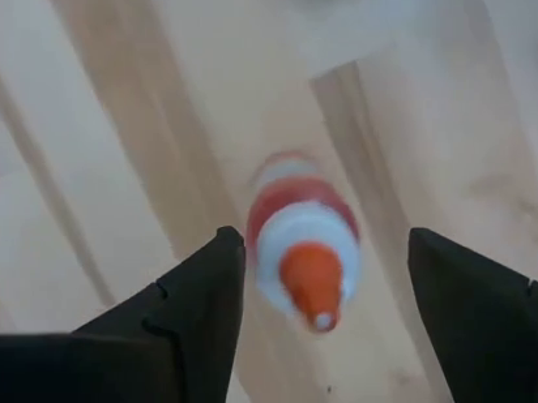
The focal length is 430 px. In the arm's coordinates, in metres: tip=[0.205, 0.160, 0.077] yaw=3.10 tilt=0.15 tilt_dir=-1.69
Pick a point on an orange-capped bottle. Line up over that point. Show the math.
Orange-capped bottle: pixel (299, 227)
Where the gripper would land: (328, 243)
Error right in the image: about -0.007 m
Error up in the image: about 0.003 m
Image right, in the arm's axes = (cos(yaw), sin(yaw)) = (cos(3.10), sin(3.10)) = (-0.999, 0.042)
Image up, in the arm's axes = (-sin(yaw), cos(yaw)) = (-0.042, -0.999)
Move = error right * image right + error up * image up = -0.007 * (-0.999, 0.042) + 0.003 * (-0.042, -0.999) = (0.007, -0.003) m
Goal = tip + move = (0.205, 0.160) + (0.007, -0.003) = (0.212, 0.157) m
Distance to move = sqrt(0.007^2 + (-0.003)^2) = 0.008 m
Lined up before moving (within 0.02 m)? 0.008 < 0.02, so yes
